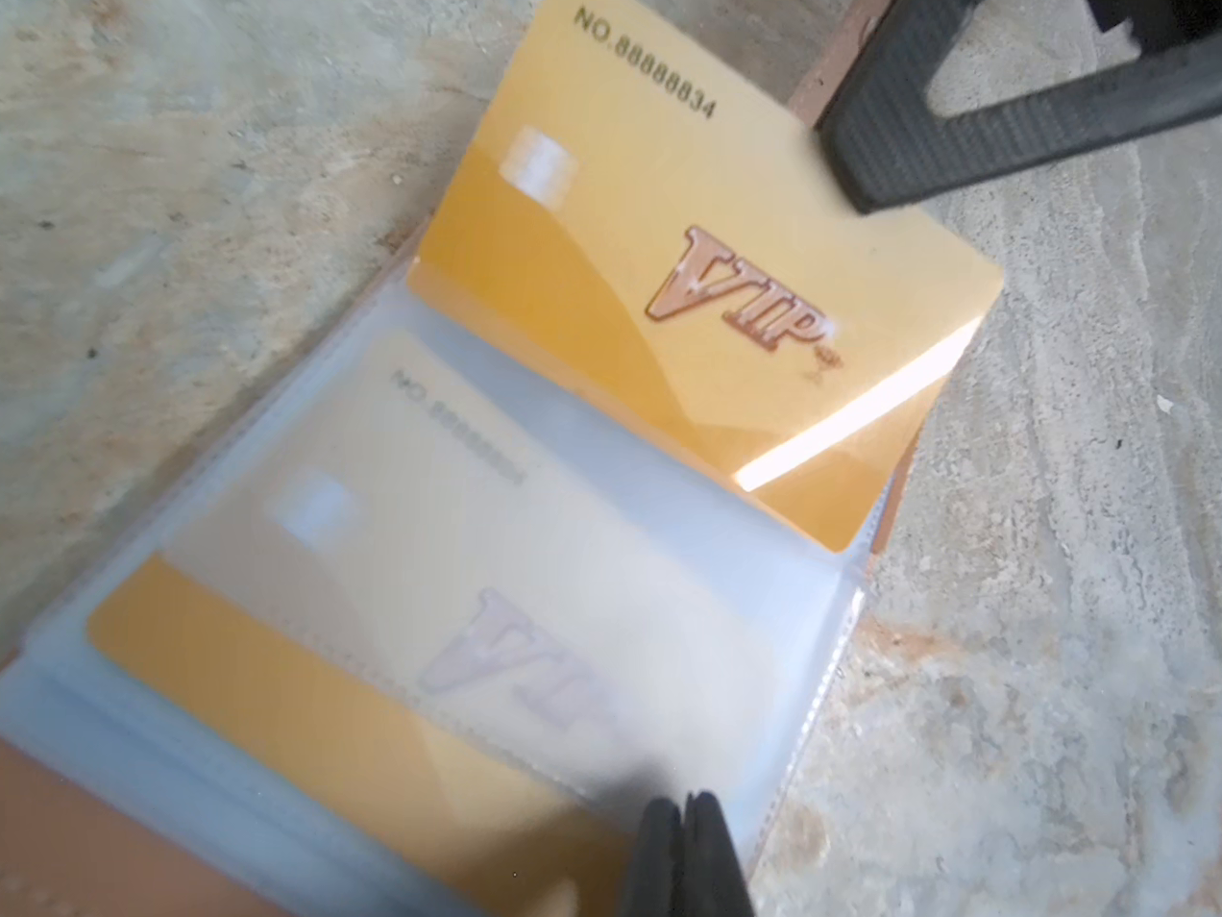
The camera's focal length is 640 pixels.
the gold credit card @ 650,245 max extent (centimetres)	8.6
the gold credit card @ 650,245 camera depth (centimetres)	10.7
